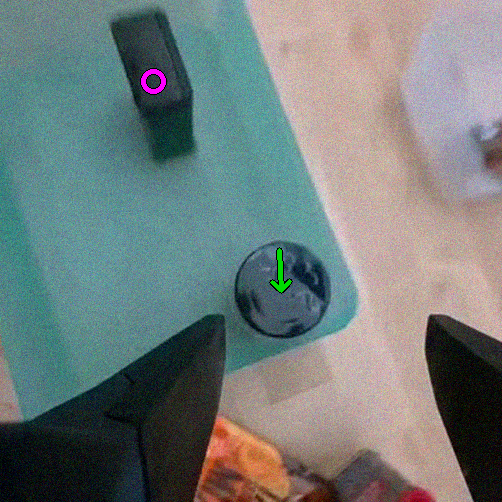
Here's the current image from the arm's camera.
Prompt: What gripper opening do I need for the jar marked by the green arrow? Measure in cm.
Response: Somewhere near 4.4 centimetres.

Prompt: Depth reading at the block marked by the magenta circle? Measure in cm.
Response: 24.0 centimetres.

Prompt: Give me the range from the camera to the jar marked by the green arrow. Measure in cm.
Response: The camera is 20.3 centimetres from the jar marked by the green arrow.

